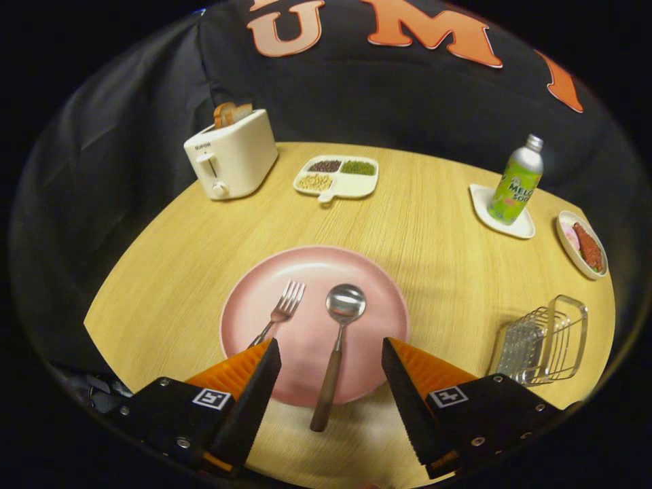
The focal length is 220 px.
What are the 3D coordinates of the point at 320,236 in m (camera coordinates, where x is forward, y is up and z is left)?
(0.336, 0.015, 0.008)

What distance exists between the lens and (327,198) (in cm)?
37.1

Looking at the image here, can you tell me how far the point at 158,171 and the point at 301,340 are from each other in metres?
0.98

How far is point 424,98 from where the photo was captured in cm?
43.7

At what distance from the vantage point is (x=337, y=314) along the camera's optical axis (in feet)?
0.77

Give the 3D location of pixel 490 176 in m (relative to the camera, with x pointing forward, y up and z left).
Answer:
(0.426, 0.206, -0.415)

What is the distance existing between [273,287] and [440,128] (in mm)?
633

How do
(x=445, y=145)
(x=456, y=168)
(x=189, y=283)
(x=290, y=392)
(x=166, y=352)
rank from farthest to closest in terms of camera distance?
1. (x=445, y=145)
2. (x=456, y=168)
3. (x=189, y=283)
4. (x=166, y=352)
5. (x=290, y=392)

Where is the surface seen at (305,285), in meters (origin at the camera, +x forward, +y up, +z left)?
(0.267, -0.057, 0.025)

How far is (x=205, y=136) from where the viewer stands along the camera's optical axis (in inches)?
12.67

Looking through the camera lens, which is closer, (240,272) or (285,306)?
(285,306)

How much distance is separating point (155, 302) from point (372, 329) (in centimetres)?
33.7

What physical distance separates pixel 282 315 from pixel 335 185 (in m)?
0.28

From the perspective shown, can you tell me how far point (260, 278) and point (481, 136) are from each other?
675 millimetres

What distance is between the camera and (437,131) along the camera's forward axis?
504 mm

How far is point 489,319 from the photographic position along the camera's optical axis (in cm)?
20.6

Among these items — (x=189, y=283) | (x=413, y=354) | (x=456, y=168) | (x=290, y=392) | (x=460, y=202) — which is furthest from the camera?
(x=456, y=168)

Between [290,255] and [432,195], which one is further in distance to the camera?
[432,195]

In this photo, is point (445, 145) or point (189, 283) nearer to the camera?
point (189, 283)

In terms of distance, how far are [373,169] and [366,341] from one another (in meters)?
0.38

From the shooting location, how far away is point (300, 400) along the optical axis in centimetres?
15.9

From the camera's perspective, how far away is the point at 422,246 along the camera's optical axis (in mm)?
300

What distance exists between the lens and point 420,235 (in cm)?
31.6
